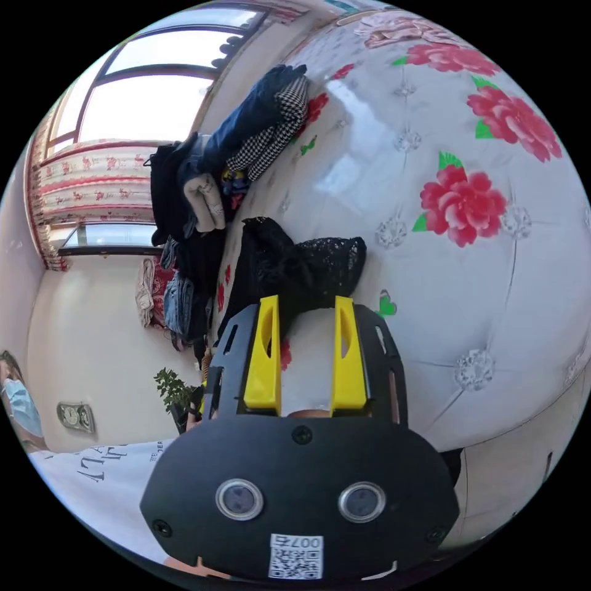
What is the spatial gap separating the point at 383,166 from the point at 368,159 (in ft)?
0.104

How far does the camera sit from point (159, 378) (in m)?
1.079

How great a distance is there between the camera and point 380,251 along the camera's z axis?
0.178 metres

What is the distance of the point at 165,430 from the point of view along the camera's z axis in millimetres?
1124

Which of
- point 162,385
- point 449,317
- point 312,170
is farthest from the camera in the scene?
point 162,385

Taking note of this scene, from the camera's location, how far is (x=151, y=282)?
1.378 meters

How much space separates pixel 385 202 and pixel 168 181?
68.2cm

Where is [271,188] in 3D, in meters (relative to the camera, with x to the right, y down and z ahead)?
(-0.069, -0.311, 0.415)

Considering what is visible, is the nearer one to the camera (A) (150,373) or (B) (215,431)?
(B) (215,431)

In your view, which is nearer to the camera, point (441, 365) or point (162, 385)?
point (441, 365)

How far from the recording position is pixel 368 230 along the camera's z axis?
0.190 metres

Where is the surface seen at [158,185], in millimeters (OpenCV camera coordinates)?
(-493, -414, 415)

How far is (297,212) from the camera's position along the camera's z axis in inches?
12.20

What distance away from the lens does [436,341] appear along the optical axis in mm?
126

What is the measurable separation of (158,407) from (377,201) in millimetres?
2151

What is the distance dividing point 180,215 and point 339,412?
783 mm

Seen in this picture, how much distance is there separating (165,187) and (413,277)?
0.751 metres

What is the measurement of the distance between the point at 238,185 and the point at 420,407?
0.764 m

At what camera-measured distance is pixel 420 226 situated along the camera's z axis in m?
0.139

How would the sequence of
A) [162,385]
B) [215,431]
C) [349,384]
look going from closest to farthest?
[215,431] → [349,384] → [162,385]

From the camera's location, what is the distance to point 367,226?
0.190m

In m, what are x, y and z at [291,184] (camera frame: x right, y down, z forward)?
(-0.011, -0.255, 0.331)

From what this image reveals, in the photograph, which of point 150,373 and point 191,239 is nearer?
point 191,239
